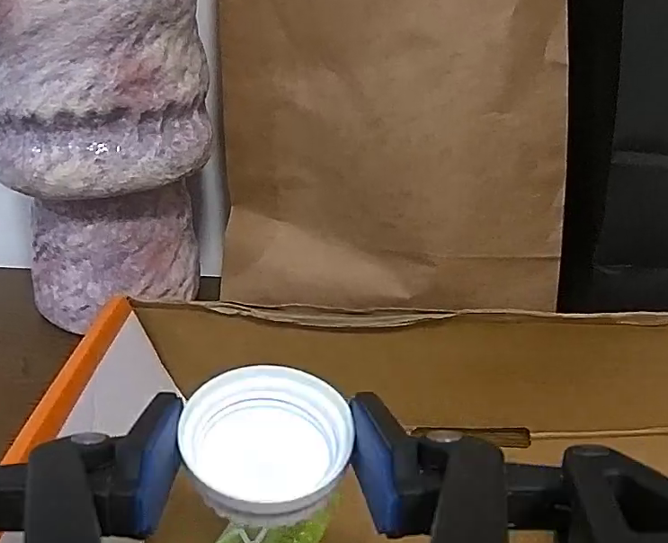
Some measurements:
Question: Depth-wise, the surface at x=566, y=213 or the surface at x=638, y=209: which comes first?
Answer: The surface at x=638, y=209.

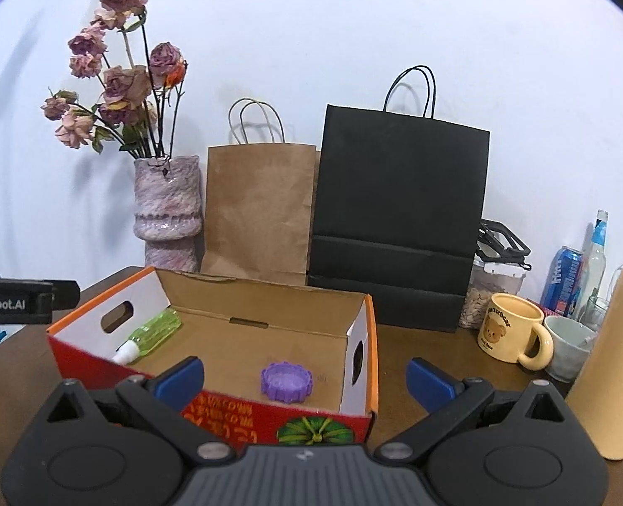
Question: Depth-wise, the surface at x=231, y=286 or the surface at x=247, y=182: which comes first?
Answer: The surface at x=231, y=286.

